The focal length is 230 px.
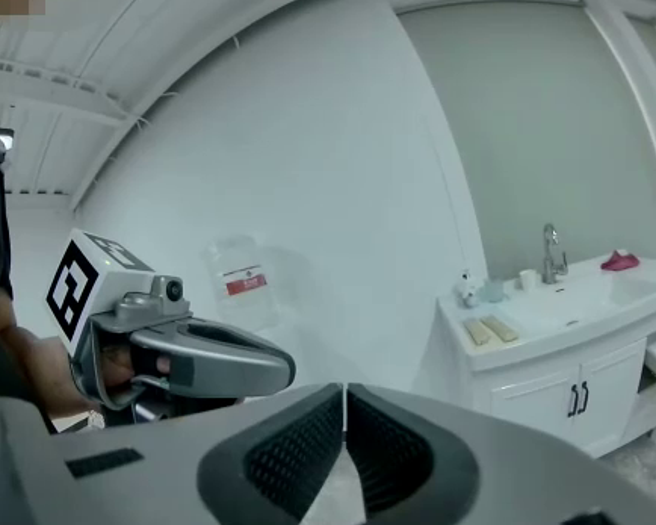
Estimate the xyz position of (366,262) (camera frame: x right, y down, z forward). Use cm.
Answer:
(17.8, -0.1, 104.9)

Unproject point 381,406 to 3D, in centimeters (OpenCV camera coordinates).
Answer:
(2.0, 5.5, 7.7)

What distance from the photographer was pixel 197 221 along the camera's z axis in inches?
54.61

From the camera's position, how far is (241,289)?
99.2 centimetres

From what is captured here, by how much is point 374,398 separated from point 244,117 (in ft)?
5.148

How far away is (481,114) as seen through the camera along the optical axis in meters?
0.945

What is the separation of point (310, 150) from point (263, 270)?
0.644 metres

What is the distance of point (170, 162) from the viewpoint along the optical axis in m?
1.470

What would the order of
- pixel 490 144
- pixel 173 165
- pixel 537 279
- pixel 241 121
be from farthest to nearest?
pixel 173 165, pixel 241 121, pixel 490 144, pixel 537 279

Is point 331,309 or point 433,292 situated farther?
point 331,309

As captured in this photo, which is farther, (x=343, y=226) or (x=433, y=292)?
(x=343, y=226)

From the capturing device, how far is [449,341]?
2.739 ft

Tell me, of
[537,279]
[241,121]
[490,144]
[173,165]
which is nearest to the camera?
[537,279]

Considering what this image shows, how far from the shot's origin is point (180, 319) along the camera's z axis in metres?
0.182

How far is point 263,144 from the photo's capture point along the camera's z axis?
119.3 cm

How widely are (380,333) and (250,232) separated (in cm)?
87.7

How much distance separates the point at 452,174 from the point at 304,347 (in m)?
1.125

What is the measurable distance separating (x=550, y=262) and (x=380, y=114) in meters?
1.020

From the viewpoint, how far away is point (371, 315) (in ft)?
3.472

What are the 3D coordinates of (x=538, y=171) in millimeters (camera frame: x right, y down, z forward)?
(1079, -494, 869)

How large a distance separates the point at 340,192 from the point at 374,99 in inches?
19.82

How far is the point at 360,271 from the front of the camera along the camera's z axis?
3.482 ft

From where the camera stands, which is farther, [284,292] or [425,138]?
[284,292]
